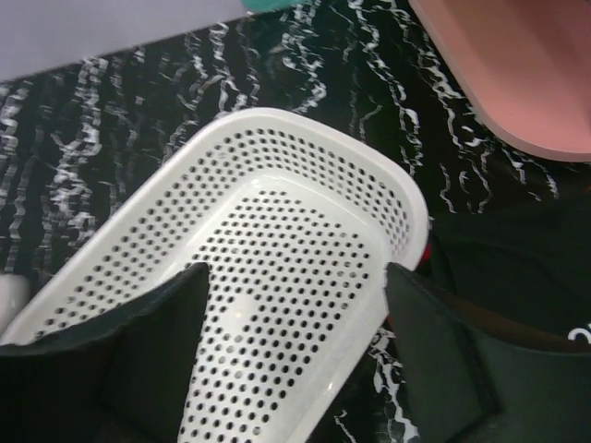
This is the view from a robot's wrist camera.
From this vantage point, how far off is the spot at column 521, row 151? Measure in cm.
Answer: 38.8 cm
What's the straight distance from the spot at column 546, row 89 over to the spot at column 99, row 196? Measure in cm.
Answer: 53.5 cm
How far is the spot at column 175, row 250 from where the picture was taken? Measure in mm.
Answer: 393 mm
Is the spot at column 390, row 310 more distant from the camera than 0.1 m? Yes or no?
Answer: yes
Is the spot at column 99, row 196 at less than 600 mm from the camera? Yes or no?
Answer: yes
